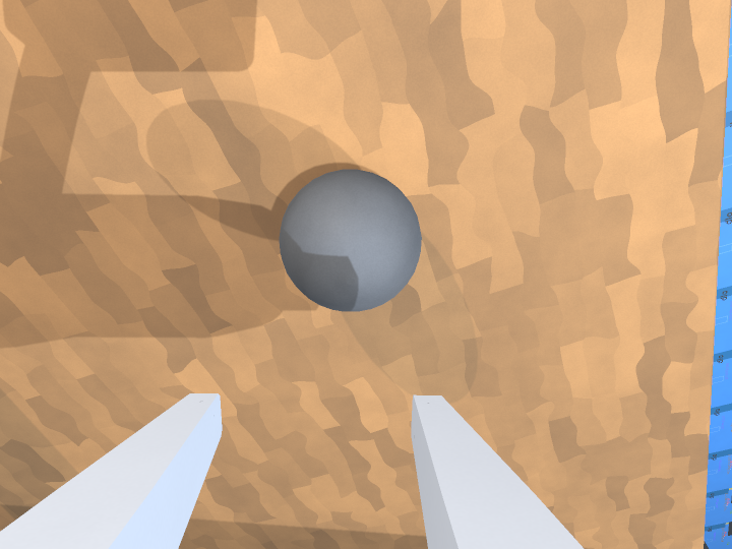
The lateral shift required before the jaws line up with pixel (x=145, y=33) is 9 centimeters left.
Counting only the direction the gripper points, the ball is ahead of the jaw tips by 9 centimeters.
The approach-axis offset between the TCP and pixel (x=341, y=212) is 10 centimeters.
